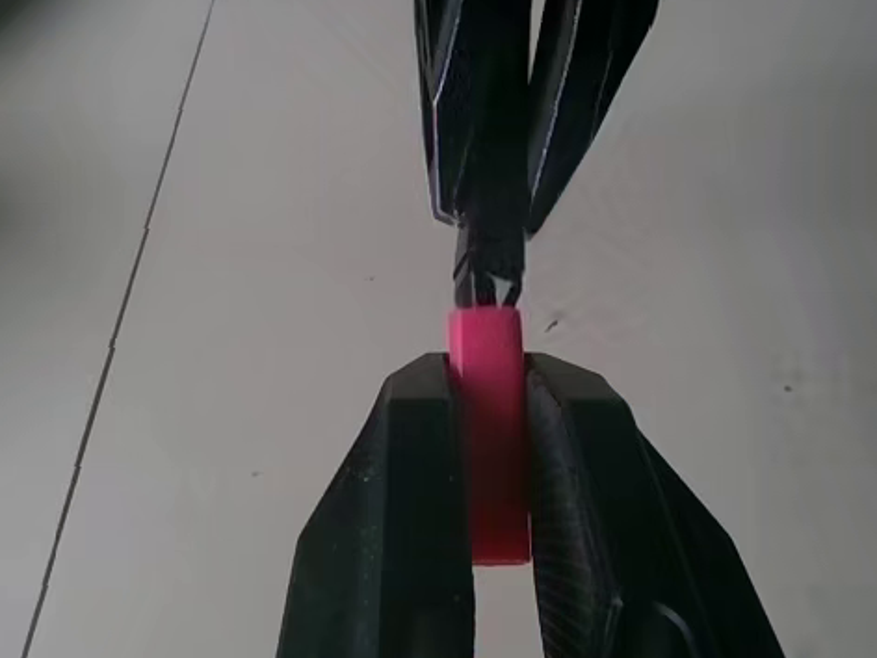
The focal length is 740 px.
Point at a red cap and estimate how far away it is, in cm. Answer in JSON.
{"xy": [487, 428], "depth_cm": 9.1}
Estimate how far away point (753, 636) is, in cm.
5.9
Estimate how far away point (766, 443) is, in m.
0.194
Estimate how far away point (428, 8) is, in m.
0.117
